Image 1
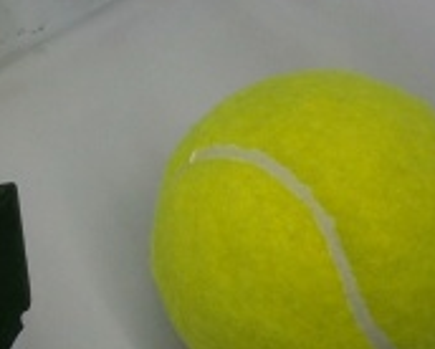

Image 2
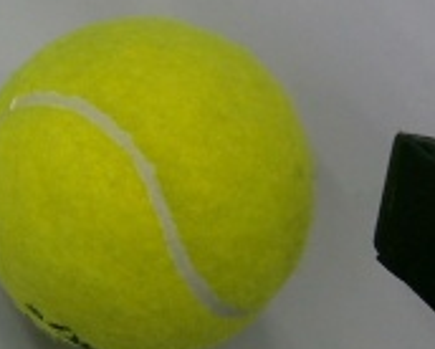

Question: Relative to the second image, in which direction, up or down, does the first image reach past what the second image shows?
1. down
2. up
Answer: 2

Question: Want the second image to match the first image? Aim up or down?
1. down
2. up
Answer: 2

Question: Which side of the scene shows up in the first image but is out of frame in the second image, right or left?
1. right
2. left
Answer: 2

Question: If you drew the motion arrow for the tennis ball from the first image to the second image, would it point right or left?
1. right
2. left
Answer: 2

